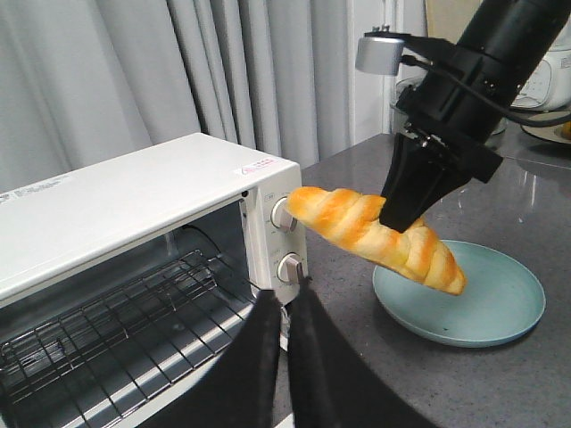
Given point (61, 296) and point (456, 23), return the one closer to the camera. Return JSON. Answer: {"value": "point (61, 296)"}
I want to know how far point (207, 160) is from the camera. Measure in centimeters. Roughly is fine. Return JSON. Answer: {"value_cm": 51}
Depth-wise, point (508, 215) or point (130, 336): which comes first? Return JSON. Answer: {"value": "point (130, 336)"}
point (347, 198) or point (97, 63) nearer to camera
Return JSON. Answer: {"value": "point (347, 198)"}
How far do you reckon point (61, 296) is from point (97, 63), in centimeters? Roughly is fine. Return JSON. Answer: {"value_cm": 32}
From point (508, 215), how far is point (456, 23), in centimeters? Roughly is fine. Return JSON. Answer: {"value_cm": 69}
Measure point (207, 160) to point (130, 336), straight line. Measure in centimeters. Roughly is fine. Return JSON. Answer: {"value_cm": 22}
